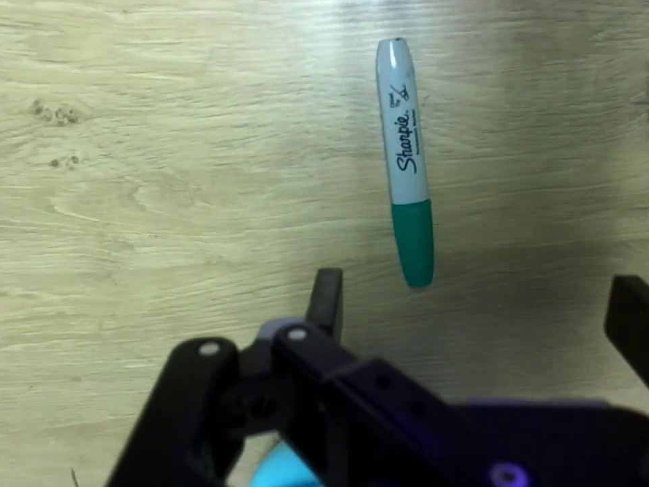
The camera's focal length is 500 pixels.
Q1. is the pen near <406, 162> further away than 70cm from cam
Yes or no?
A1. No.

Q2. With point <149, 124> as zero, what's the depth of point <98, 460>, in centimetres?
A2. 7.8cm.

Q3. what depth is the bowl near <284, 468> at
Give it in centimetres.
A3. 32.6cm.

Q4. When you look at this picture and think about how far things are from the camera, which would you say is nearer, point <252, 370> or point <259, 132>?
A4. Point <252, 370>.

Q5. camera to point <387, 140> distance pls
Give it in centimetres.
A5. 27.2cm.

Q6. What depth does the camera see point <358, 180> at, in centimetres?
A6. 29.1cm.

